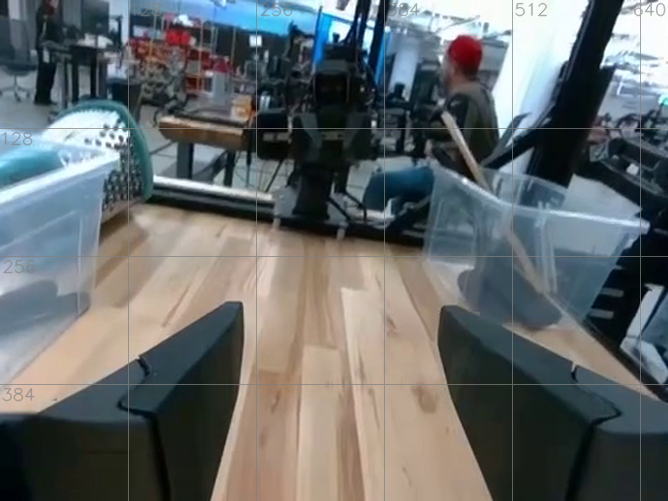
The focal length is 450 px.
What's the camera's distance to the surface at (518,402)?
The surface at (518,402) sits about 77 mm away.
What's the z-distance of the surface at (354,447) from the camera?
Close to 328 mm.
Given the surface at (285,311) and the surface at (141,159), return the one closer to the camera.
The surface at (285,311), by the look of it.
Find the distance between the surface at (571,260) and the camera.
I'd estimate 544 mm.
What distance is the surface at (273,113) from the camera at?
Depth: 562 mm.
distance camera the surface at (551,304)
It's about 573 mm away.
